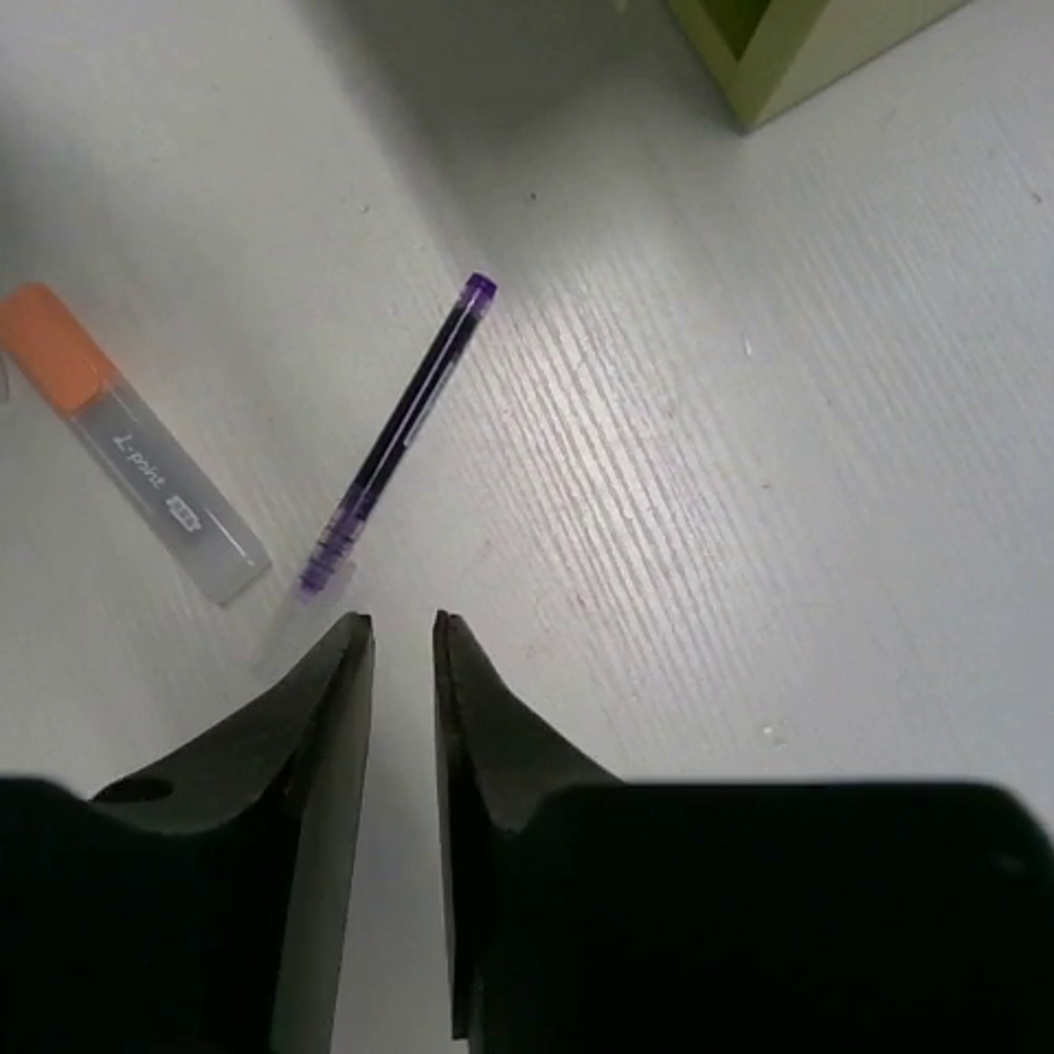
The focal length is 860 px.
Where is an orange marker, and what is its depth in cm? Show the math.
Location: (198, 525)
Endpoints: (10, 297), (247, 585)
Apparent size = √((247 − 10)² + (585 − 297)²) = 373 px
Physical size ≈ 11.5 cm
Depth = focal length × physical size ÷ apparent size = 860 × 11.5 ÷ 373 = 26.5 cm
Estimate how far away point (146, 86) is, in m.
0.280
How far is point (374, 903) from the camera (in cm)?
26.8
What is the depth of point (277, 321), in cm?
27.5
